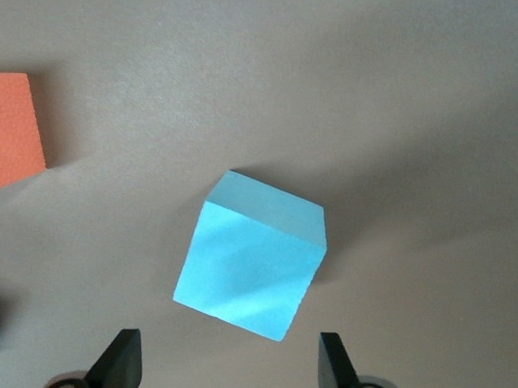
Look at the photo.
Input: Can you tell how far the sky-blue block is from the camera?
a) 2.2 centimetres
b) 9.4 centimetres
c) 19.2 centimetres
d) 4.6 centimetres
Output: c)
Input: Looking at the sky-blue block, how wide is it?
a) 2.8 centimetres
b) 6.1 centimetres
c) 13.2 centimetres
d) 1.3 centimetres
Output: b)
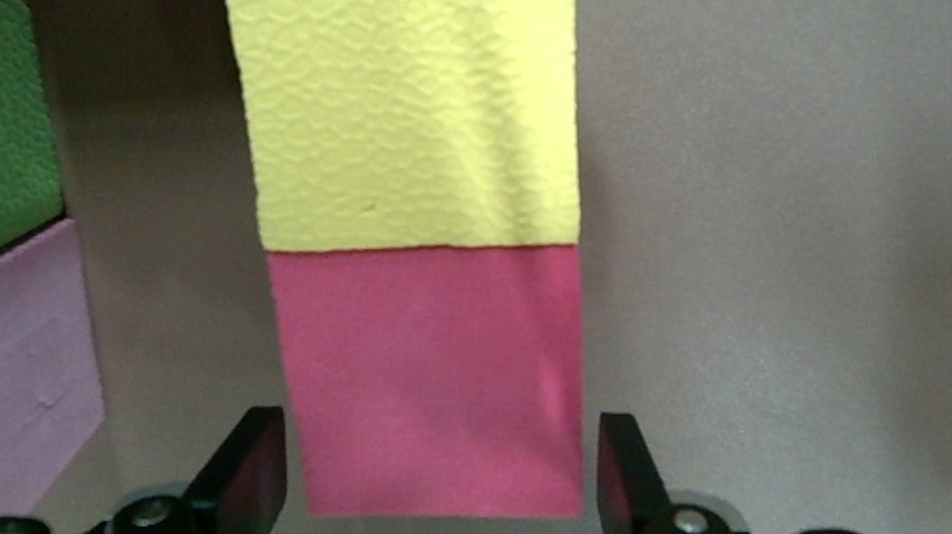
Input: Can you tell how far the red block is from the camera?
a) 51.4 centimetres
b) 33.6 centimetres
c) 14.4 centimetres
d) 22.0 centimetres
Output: c)
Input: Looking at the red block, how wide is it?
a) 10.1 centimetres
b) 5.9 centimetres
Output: b)
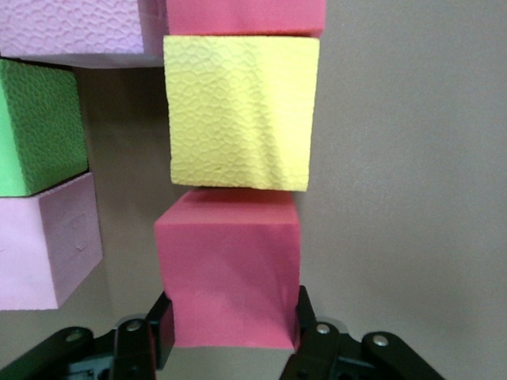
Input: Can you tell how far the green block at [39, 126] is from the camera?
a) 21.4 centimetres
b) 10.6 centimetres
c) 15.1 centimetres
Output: c)
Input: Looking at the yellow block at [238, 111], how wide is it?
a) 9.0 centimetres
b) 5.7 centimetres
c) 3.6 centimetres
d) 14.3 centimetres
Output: b)
